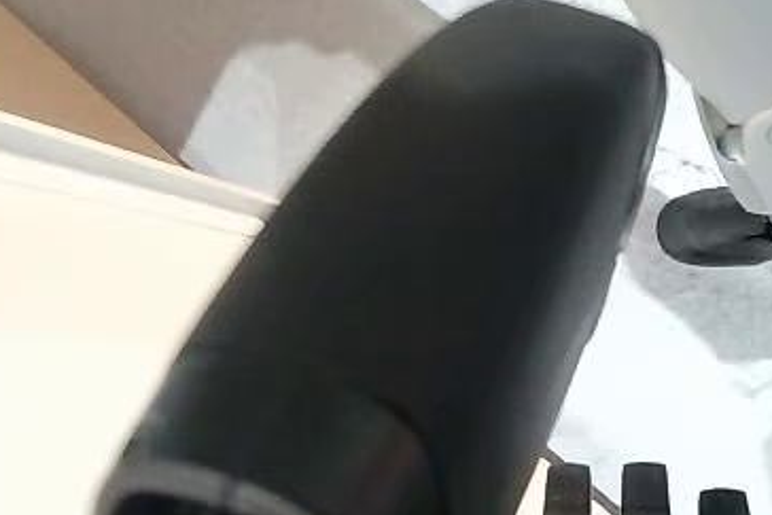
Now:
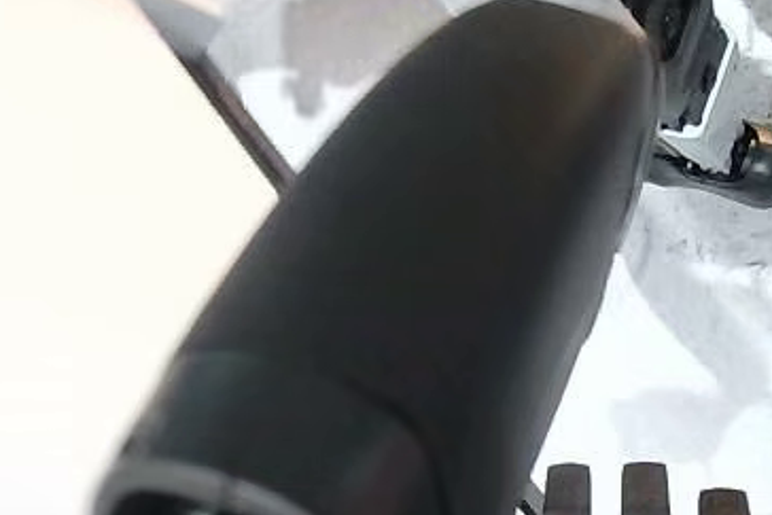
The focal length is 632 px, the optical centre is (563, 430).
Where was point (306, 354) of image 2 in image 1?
on the gripper
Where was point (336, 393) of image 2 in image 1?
on the gripper
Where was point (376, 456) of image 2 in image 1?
on the gripper
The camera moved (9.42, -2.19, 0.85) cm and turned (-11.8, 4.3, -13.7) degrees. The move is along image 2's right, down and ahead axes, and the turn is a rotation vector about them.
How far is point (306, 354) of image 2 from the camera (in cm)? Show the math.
Match in image 1: it moves with the camera, so can't triangulate
Depth by eye ≈ 5.0 cm
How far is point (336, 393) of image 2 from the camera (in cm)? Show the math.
Match in image 1: it moves with the camera, so can't triangulate
Depth by eye ≈ 4.9 cm
